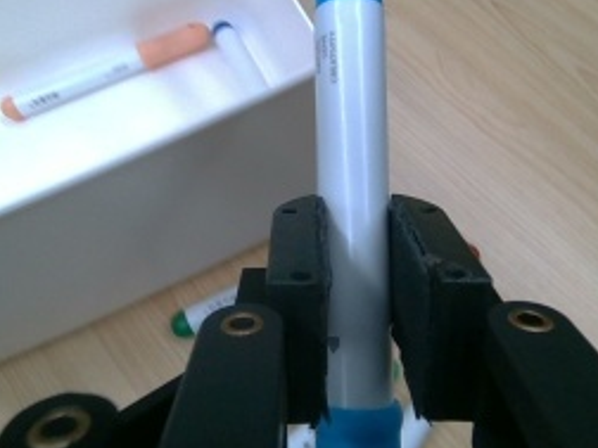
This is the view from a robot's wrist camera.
How much distance lies between the surface at [366, 446] and the surface at [157, 171], point to point?
a: 42.4 inches b: 4.0 inches c: 19.3 inches d: 8.8 inches
b
Could you estimate how far the surface at [523, 190] is from the camera?
a: 16.7 inches b: 11.7 inches
b
Find the distance between the surface at [411, 264] and the camera.
a: 4.9 inches b: 3.3 inches
b
Distance of the surface at [1, 311] from the lens?
a: 33.8 inches b: 16.4 inches c: 69.8 inches d: 7.9 inches
d
